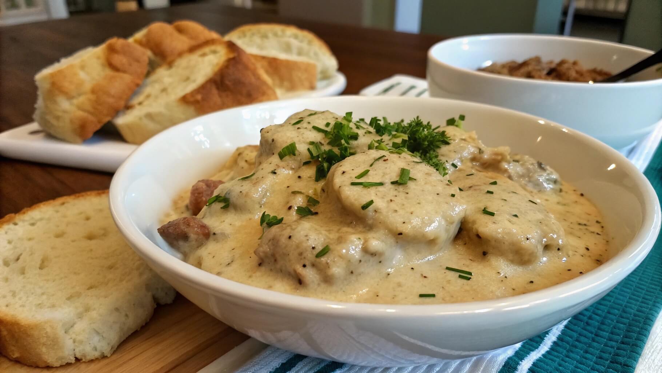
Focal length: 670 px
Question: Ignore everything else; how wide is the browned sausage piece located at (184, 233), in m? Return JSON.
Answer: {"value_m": 0.022}

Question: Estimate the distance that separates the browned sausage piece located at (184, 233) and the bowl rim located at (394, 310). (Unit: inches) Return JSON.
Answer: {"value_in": 4.5}

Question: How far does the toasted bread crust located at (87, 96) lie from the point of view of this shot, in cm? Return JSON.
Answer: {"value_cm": 47.6}

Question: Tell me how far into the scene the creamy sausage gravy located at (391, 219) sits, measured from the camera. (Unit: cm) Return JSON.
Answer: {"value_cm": 26.6}

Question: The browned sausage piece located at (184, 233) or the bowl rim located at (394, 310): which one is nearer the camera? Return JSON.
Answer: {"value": "bowl rim"}

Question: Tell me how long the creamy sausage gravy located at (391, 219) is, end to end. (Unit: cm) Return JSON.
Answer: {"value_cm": 18.3}

